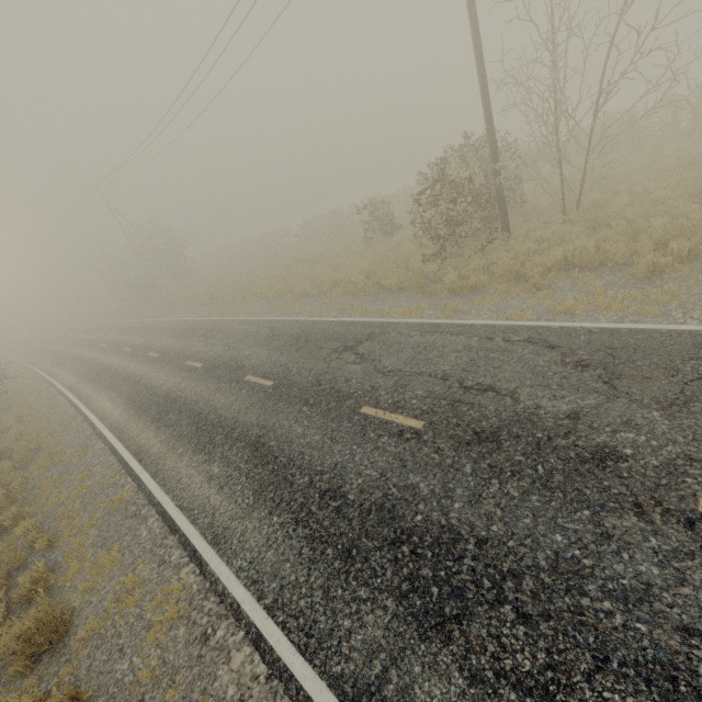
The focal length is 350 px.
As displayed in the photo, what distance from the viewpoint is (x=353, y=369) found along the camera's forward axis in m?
8.79

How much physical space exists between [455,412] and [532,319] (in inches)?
138

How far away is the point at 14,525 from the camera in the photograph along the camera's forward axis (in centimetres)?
907

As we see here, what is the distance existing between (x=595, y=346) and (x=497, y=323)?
223 cm

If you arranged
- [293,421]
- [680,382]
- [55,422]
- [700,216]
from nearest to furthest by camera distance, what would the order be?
1. [680,382]
2. [293,421]
3. [700,216]
4. [55,422]

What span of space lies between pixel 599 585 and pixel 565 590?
1.04 feet

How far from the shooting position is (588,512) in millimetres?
4027

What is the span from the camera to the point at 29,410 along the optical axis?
720 inches

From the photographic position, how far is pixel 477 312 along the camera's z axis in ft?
30.7

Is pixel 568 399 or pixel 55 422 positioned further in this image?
pixel 55 422

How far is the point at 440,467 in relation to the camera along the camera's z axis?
17.5ft

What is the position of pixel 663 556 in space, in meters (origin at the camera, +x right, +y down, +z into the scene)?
(3.07, 2.02, 3.45)

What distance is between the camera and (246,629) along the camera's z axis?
15.1 feet

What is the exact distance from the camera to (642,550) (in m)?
3.56

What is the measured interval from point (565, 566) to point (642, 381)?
3.22 m

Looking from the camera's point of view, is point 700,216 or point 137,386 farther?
point 137,386

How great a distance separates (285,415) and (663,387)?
686 cm

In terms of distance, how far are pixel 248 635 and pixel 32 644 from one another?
3719 millimetres

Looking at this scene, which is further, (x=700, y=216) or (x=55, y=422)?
(x=55, y=422)

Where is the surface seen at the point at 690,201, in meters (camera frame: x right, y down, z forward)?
(9.51, -4.20, 9.84)

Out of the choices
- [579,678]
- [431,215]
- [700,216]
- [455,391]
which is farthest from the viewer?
[431,215]

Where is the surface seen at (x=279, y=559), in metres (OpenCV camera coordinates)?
(-1.05, 3.06, 5.14)
